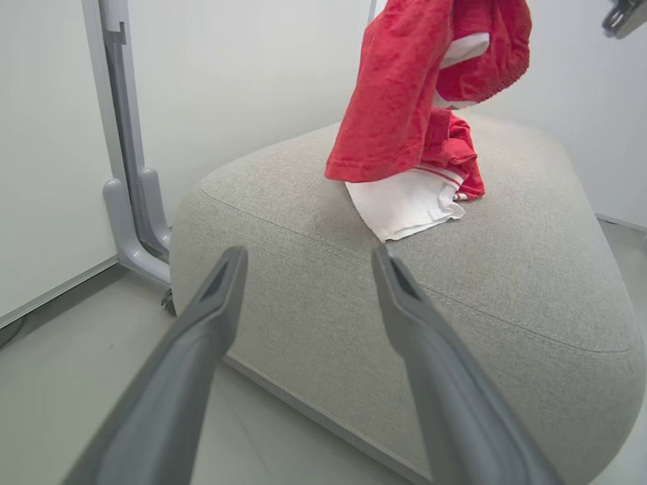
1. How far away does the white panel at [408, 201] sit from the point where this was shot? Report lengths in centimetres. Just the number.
36.9
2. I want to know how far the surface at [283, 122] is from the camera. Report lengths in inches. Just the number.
41.1
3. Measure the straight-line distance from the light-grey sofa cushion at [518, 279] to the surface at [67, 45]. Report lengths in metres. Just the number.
0.667
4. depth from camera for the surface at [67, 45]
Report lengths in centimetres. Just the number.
45.7
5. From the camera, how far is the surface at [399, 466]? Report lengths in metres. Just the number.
0.422
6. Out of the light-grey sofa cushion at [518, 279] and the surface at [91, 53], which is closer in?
light-grey sofa cushion at [518, 279]
